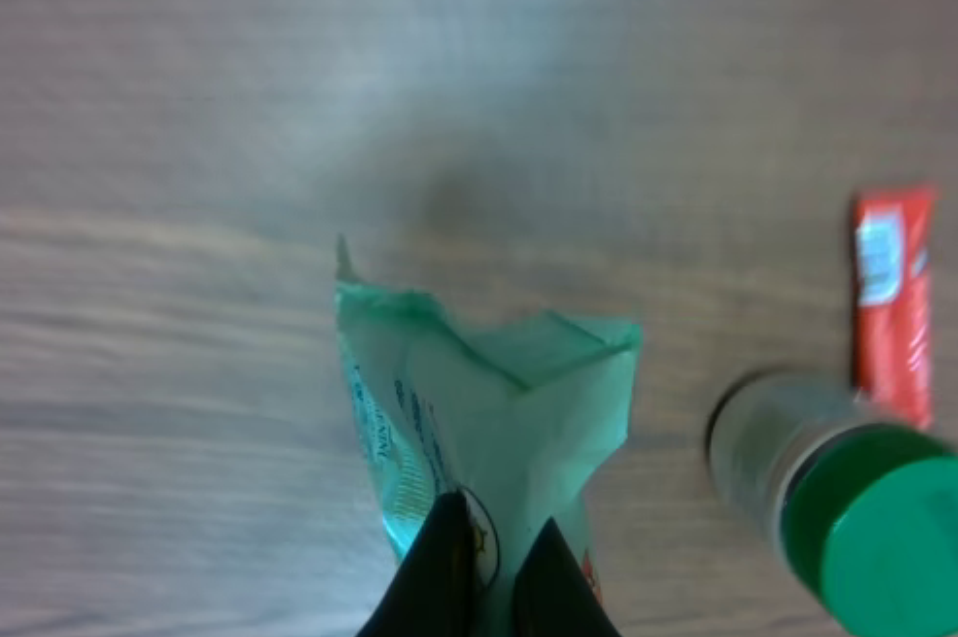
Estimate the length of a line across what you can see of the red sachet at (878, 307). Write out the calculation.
Actual size: about 3.0 cm
Endpoints: (851, 307), (927, 307)
Apparent size = 927 - 851 = 76 px
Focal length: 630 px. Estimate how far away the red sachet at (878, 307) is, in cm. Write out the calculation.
Depth = focal length * actual size / apparent size = 630 * 3.0 / 76 = 24.9 cm
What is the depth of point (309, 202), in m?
0.223
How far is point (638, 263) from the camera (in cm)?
24.0
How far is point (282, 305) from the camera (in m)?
0.231
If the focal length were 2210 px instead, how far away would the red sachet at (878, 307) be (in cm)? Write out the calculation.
Depth = focal length * actual size / apparent size = 2210 * 3.0 / 76 = 87.2 cm
